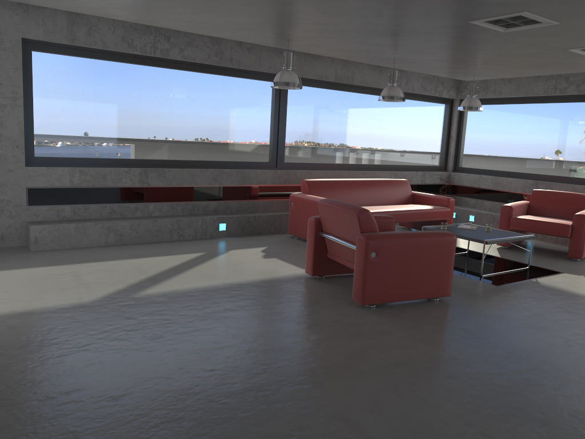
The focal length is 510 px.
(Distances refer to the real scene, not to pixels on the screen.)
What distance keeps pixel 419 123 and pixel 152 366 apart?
8.15m

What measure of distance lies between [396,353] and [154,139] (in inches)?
191

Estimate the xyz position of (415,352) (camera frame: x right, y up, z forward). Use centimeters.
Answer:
(89, -96, 365)

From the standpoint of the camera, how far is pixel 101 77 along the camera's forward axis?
21.5 ft

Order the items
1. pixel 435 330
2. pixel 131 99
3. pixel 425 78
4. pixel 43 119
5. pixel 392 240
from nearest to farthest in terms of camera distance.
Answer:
1. pixel 435 330
2. pixel 392 240
3. pixel 43 119
4. pixel 131 99
5. pixel 425 78

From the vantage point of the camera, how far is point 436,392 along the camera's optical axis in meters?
3.07

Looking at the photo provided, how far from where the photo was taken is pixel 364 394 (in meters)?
3.00

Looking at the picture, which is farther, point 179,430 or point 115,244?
point 115,244

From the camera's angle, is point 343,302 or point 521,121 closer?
point 343,302

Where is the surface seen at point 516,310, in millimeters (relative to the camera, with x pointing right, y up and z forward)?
(2091, -852, 4735)

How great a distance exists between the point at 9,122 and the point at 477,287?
222 inches

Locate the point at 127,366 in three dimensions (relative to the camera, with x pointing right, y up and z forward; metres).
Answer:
(-1.04, -0.93, 3.19)

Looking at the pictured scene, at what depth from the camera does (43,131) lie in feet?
20.6

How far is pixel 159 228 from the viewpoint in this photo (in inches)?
269

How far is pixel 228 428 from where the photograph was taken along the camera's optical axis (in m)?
2.57

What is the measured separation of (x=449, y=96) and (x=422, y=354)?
306 inches

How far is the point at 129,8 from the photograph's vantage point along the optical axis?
16.2ft

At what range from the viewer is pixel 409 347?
3740 millimetres

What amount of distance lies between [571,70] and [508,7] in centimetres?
370

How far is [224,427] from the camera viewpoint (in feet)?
8.47

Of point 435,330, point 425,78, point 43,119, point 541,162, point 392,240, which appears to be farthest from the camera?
point 425,78

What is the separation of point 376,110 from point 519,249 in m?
3.52
